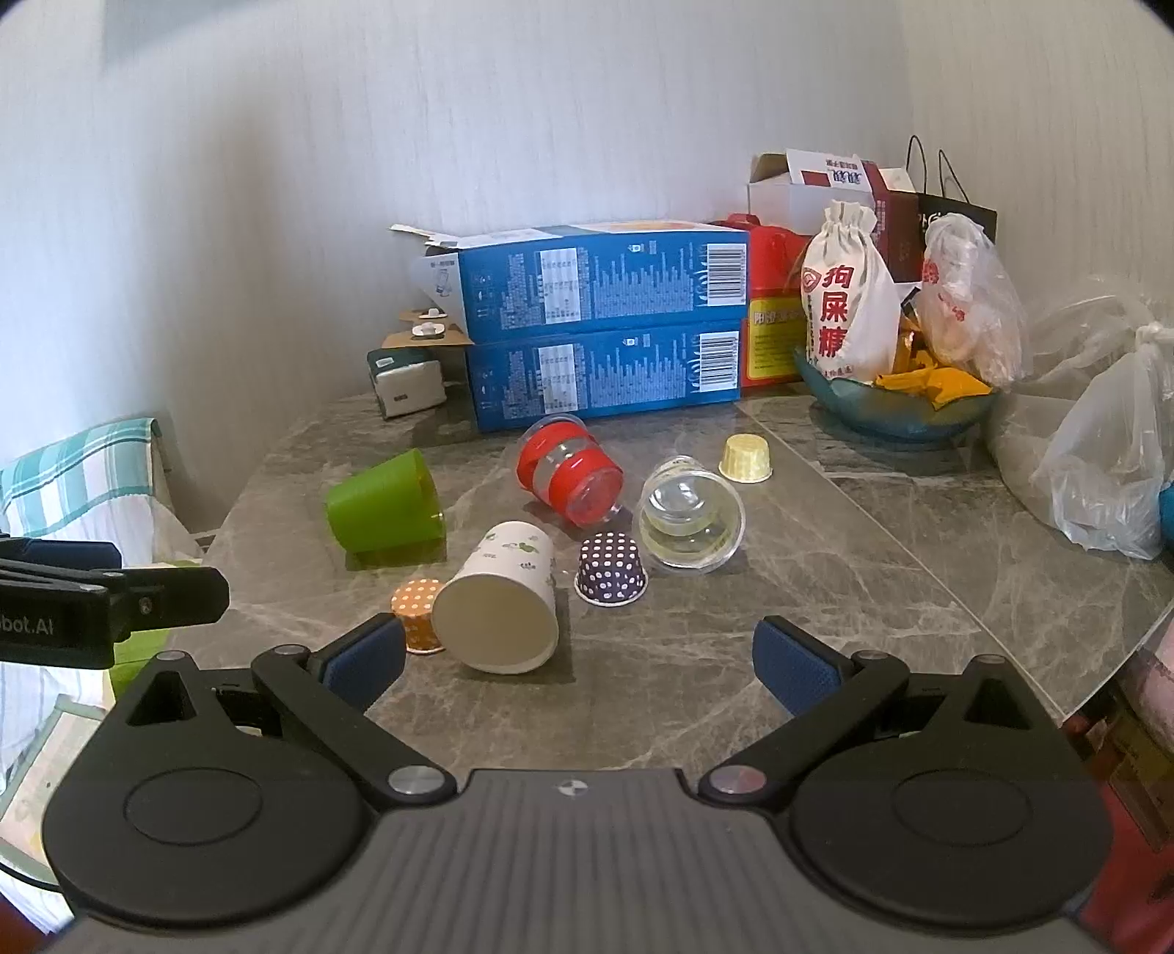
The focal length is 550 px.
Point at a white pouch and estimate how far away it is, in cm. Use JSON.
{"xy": [851, 301], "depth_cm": 46.9}
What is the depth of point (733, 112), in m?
0.696
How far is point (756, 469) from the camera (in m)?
0.465
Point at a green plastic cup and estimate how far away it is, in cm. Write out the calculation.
Pixel: (386, 509)
Opposite edges: (367, 470), (400, 547)
Size in the image = sqrt((400 - 367)^2 + (547 - 470)^2) = 84 px
Real size: about 6.5 cm
Distance from the camera = focal length * real size / size in the image = 550 * 6.5 / 84 = 42.6 cm
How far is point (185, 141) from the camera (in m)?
0.531
